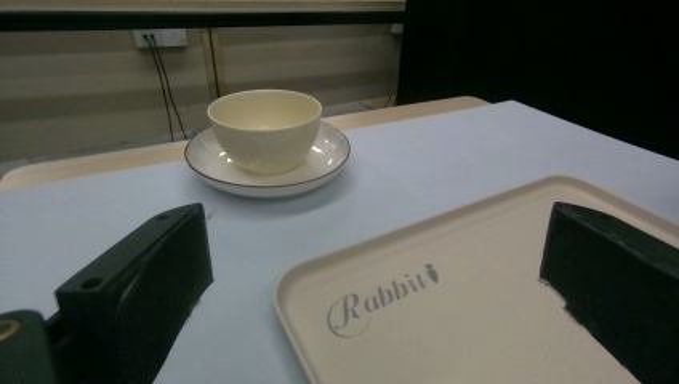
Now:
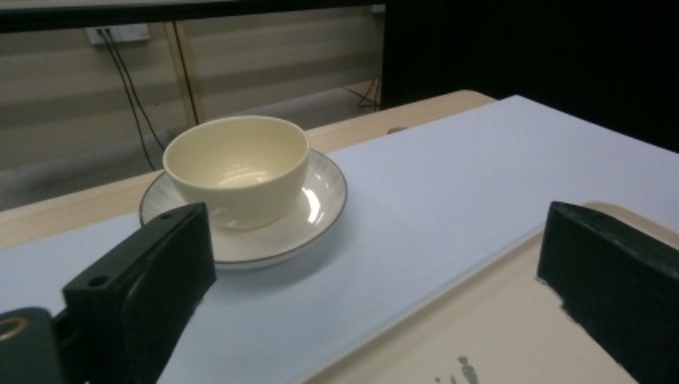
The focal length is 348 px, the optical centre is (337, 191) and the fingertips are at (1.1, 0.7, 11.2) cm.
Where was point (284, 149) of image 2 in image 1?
[300, 116]
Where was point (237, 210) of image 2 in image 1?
[260, 152]
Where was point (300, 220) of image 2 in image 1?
[308, 170]
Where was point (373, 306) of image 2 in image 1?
[362, 231]
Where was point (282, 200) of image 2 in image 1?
[295, 154]
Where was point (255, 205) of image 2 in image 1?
[273, 151]
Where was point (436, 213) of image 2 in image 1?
[424, 177]
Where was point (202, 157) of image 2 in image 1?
[235, 115]
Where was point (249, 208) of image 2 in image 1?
[268, 153]
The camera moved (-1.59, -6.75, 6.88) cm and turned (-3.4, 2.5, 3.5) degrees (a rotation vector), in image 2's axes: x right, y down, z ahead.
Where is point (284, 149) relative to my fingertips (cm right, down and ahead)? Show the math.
Match in image 1: (300, 116)
Lens distortion: small
With the camera's turn undone = (300, 116) rotated by (3.4, -2.5, -3.5) degrees = (279, 97)
Shift in y = 97 - 149 = -52 px
Pixels from centre = 97 - 191 = -94 px
Depth = (focal length * move down - pixels from centre * move ahead) / shift = (348 * (-6.75) - (-94) * 6.88) / (-52) = (-2349 - (-646.72)) / (-52) = -1702.28 / (-52) = 32.7 cm
Right of the camera = (x - centre x) * depth / focal length = (284 - 337) * 32.7 / 348 = -5.0 cm
Down from the camera = (y - centre y) * depth / focal length = (149 - 191) * 32.7 / 348 = -3.9 cm
Offset = (right, down, depth) - fingertips = (-5.0, -3.9, 32.7) - (1.1, 0.7, 11.2) = (-6.1, -4.6, 21.5) cm
Between the fingers? no
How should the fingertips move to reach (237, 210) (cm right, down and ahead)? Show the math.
Match in image 1: (260, 152)
Lens distortion: small
With the camera's turn undone = (260, 152) rotated by (3.4, -2.5, -3.5) degrees = (240, 136)
Shift in y = 136 - 210 = -74 px
Pixels from centre = 136 - 191 = -55 px
Depth = (focal length * move down - pixels from centre * move ahead) / shift = (348 * (-6.75) - (-55) * 6.88) / (-74) = (-2349 - (-378.4)) / (-74) = -1970.6 / (-74) = 26.6 cm
Right of the camera = (x - centre x) * depth / focal length = (237 - 337) * 26.6 / 348 = -7.6 cm
Down from the camera = (y - centre y) * depth / focal length = (210 - 191) * 26.6 / 348 = 1.5 cm
Offset = (right, down, depth) - fingertips = (-7.6, 1.5, 26.6) - (1.1, 0.7, 11.2) = (-8.7, 0.8, 15.4) cm
Between the fingers? no
